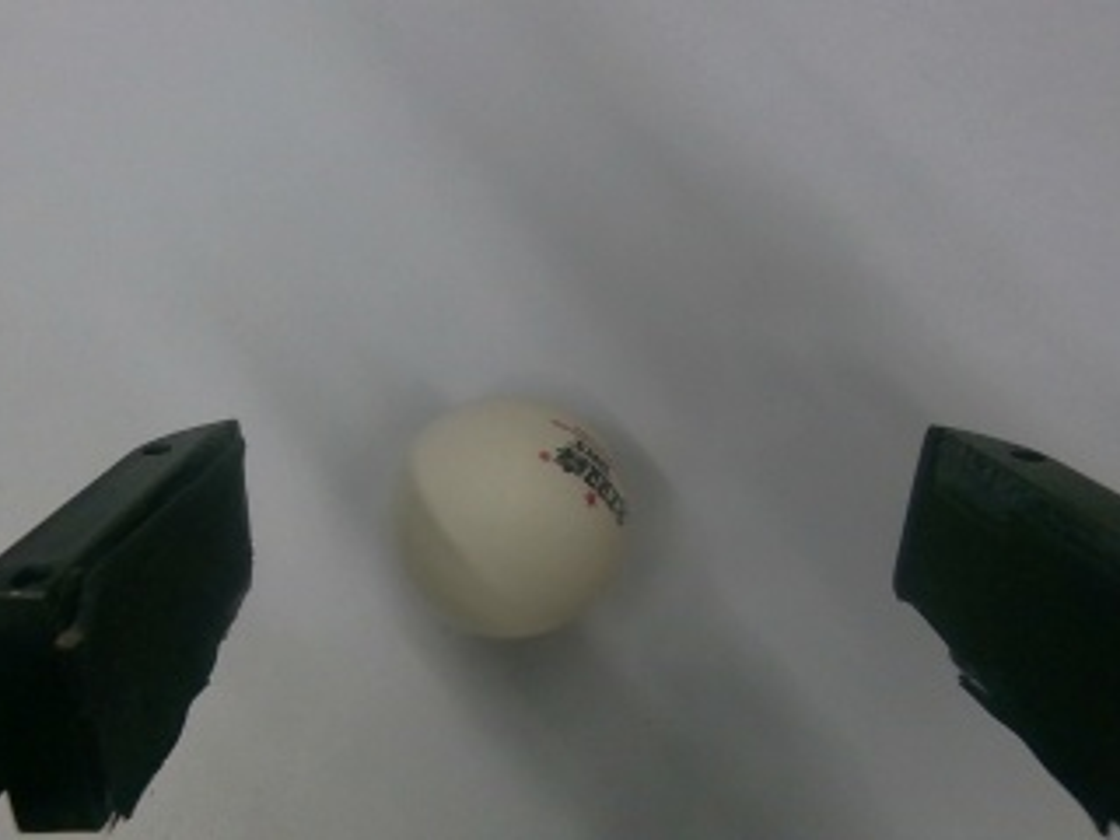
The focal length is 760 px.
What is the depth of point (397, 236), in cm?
16.1
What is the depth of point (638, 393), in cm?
15.6
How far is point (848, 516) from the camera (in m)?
0.153
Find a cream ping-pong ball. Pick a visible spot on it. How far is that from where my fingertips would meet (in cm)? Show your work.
Where the fingertips would meet: at (555, 463), depth: about 11.2 cm
Cream ping-pong ball: at (509, 516), depth: about 11.4 cm
Ahead = object depth - fingertip depth = 11.4 - 11.2 = 0.2 cm
Right of the fingertips: about -0.7 cm
Down from the fingertips: about 0.8 cm
Distance = sqrt(ahead^2 + right^2 + down^2) = sqrt(0.2^2 + (-0.7)^2 + 0.8^2) = 1.1 cm
